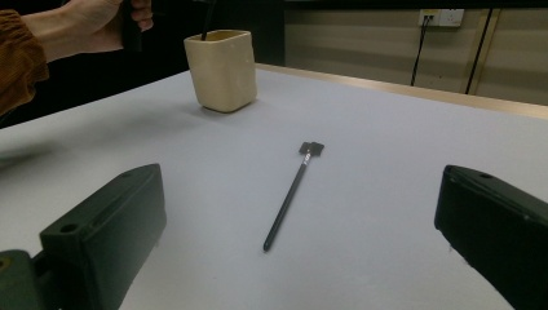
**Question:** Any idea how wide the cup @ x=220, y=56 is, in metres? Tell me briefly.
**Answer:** The span of the cup @ x=220, y=56 from edge to edge is 0.099 metres.

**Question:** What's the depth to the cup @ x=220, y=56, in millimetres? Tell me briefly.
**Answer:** The distance from the camera to the cup @ x=220, y=56 is 392 millimetres.

